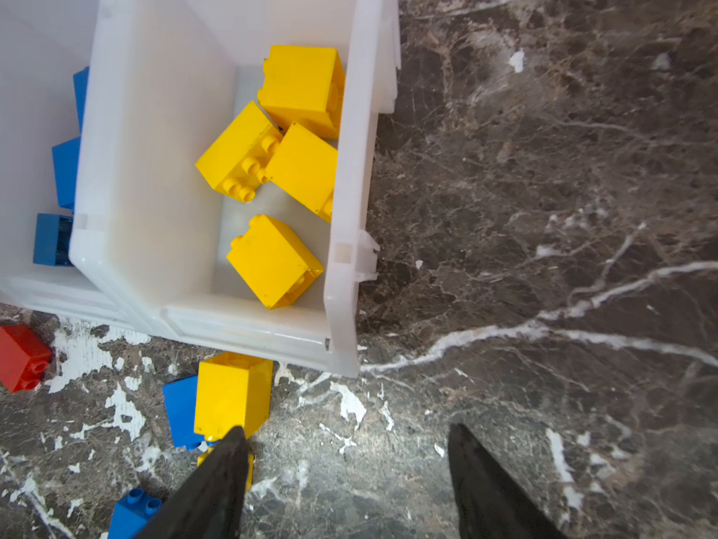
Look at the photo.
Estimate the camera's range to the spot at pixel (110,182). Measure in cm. The depth is 12.7 centimetres.
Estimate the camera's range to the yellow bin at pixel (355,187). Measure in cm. The depth is 10.8 centimetres.
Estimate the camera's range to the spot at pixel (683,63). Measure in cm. The depth is 16.0 centimetres.
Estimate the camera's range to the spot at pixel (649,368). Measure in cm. The depth is 15.9 centimetres.
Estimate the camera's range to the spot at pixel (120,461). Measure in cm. The depth is 21.5 centimetres.
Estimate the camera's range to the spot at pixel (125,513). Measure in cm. The depth is 19.5 centimetres.
